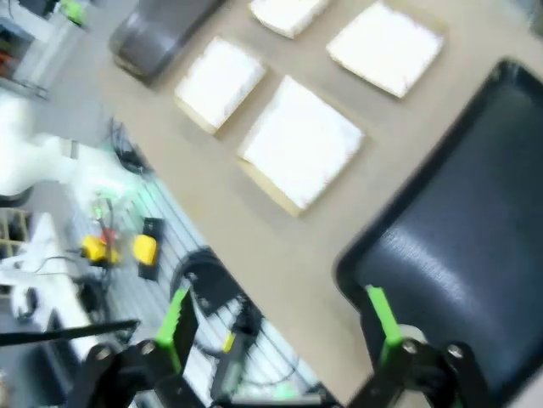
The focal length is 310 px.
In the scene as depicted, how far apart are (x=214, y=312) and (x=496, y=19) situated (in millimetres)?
732

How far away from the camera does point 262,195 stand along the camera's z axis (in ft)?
1.416

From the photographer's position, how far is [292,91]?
40.2 cm

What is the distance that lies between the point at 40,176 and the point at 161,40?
1.403ft

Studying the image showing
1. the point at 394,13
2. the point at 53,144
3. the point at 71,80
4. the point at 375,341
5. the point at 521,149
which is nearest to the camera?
the point at 375,341

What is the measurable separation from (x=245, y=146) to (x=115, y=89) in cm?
45.0

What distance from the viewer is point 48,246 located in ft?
2.717

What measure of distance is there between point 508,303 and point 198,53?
0.643m

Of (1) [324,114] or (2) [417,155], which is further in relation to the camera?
(1) [324,114]

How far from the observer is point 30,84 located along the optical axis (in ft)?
8.828

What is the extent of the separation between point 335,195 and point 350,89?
6.00 inches

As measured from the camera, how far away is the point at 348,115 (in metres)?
0.395

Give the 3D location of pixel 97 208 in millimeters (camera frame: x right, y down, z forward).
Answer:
(-478, -7, 735)

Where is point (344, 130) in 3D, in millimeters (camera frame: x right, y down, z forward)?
(90, -104, 383)

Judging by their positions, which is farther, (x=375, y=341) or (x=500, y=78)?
(x=500, y=78)

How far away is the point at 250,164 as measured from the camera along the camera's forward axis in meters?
0.436

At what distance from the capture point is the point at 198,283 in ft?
2.038

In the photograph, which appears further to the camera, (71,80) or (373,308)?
(71,80)

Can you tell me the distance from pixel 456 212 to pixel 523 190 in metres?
0.097

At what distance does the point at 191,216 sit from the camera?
1.577 feet

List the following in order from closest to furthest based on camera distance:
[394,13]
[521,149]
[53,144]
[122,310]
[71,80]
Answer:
[521,149] < [394,13] < [53,144] < [122,310] < [71,80]

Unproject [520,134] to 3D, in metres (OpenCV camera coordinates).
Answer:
(0.310, -0.097, 0.294)

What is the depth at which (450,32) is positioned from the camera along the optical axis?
34.4 cm
